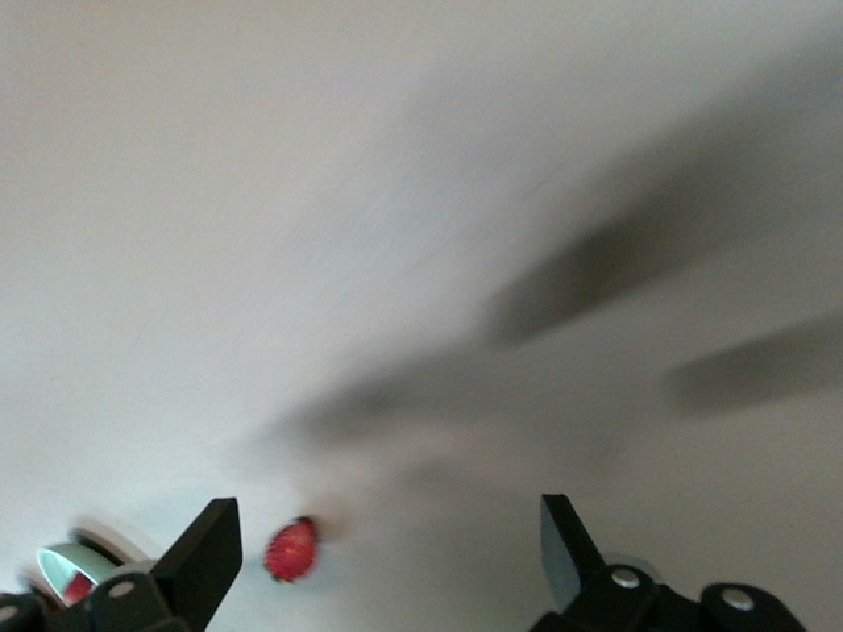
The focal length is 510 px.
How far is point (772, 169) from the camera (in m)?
0.127
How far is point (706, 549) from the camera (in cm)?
19.0
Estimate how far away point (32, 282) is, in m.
0.332
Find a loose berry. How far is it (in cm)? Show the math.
Position in the image: (291, 551)
Endpoints: (270, 574), (316, 527)
Size in the image = √((316 − 270)² + (574 − 527)²) = 66 px
Actual size ≈ 4.0 cm
Depth = focal length × actual size / size in the image = 510 × 4.0 / 66 = 30.9 cm
